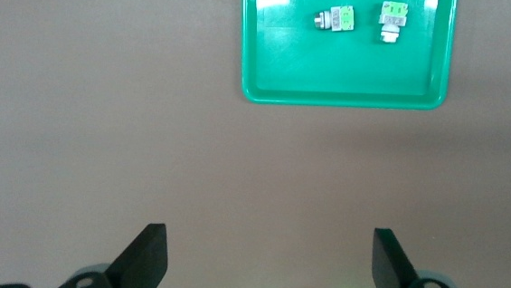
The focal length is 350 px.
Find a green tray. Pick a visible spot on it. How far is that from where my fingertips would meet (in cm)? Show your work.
Where the fingertips would meet: pixel (270, 247), depth ≈ 16.4 cm
Green tray: pixel (348, 98), depth ≈ 59.8 cm
Ahead = object depth - fingertip depth = 59.8 - 16.4 = 43.4 cm
Right of the fingertips ≈ 10.6 cm
Down from the fingertips ≈ -9.1 cm
Distance = √(ahead² + right² + down²) = √(43.4² + 10.6² + (-9.1)²) = 45.6 cm
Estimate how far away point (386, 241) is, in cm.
13.6
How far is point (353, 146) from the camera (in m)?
0.627
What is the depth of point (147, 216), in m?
0.678
